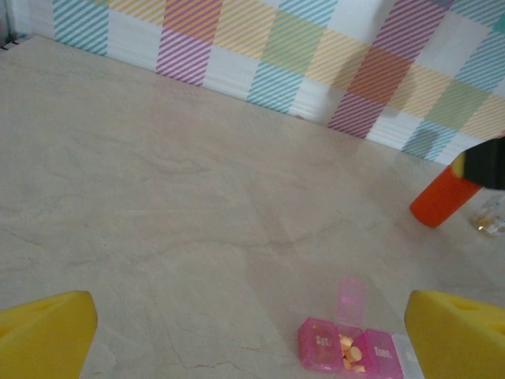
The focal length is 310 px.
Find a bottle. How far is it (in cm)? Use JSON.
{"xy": [488, 220], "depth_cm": 50.8}
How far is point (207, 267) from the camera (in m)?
0.30
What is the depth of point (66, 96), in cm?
42.2
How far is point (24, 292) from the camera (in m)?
0.23
